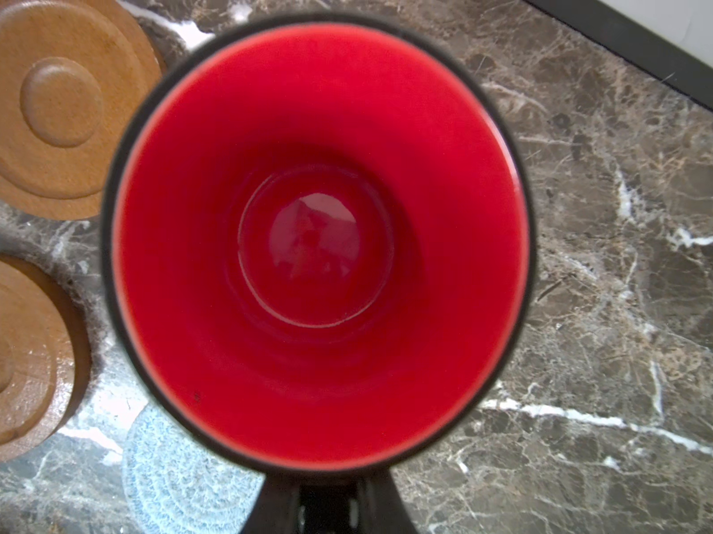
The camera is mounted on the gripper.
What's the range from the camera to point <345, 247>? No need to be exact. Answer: 13 centimetres
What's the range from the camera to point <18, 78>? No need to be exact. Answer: 13 centimetres
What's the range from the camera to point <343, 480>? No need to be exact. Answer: 7 centimetres
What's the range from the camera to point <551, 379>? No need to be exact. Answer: 19 centimetres
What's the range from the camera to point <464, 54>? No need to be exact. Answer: 17 centimetres
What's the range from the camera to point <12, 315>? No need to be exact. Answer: 14 centimetres
